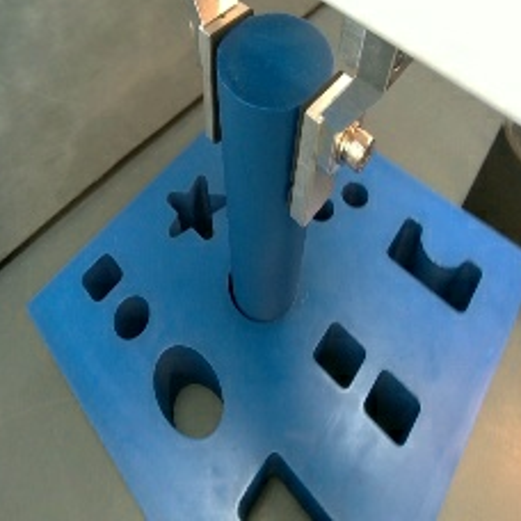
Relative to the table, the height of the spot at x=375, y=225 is 5.0 cm.
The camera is 24.6 cm above the table.
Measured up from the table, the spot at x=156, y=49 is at 4.6 cm.
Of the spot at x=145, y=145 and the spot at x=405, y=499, the spot at x=405, y=499 is higher.
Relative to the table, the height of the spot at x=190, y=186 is 4.9 cm.
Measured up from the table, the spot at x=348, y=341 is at 4.3 cm.
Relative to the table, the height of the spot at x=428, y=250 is 5.0 cm.
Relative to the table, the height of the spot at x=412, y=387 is 5.0 cm.
